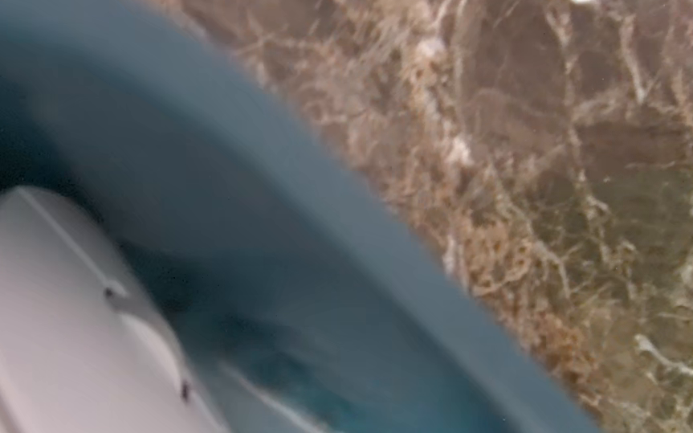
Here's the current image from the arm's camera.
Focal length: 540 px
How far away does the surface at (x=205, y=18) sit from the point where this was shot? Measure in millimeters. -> 102 mm
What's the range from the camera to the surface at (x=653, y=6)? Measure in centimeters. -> 19.2 cm
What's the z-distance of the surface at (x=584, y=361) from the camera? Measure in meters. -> 0.187 m
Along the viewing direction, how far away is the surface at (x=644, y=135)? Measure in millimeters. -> 195 mm
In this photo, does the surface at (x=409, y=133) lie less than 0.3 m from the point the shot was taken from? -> yes
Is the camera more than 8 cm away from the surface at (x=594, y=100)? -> yes
